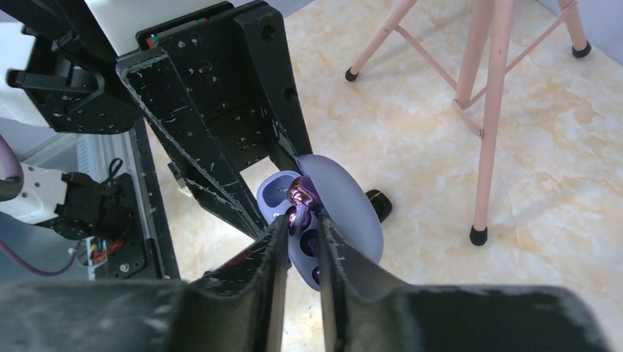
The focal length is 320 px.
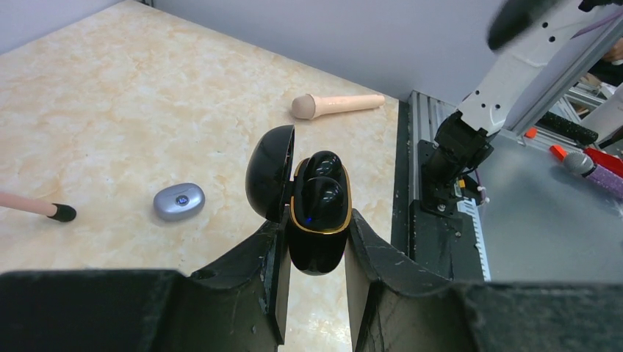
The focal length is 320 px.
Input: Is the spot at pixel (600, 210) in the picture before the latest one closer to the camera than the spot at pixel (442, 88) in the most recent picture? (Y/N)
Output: Y
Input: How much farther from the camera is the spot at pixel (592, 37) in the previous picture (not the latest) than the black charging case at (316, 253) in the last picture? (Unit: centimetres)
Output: 32.8 cm
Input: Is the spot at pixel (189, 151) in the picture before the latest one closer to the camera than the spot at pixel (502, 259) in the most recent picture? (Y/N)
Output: Y
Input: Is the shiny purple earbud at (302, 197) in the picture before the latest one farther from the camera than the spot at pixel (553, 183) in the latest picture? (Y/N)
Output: N
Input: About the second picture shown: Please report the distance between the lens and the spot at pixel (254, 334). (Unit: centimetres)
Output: 6.2 cm
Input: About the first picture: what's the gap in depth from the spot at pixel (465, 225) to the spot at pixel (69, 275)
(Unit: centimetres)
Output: 15.5 cm
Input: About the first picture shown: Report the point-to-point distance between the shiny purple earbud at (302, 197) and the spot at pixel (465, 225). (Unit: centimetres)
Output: 34.1 cm
